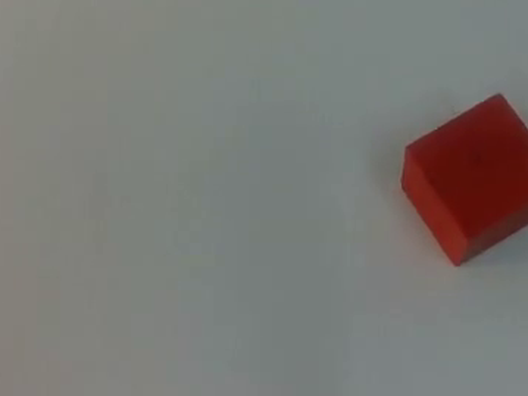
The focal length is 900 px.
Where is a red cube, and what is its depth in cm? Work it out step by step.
Pixel: (481, 177)
Edge pixels: (446, 123), (512, 233)
Apparent span = √((512 − 446)² + (233 − 123)²) = 128 px
Physical span ≈ 5.8 cm
Depth = focal length × physical span ÷ apparent span = 900 × 5.8 ÷ 128 = 40.8 cm
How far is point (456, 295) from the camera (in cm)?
41.9
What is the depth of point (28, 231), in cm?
43.1
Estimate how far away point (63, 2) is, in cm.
46.9
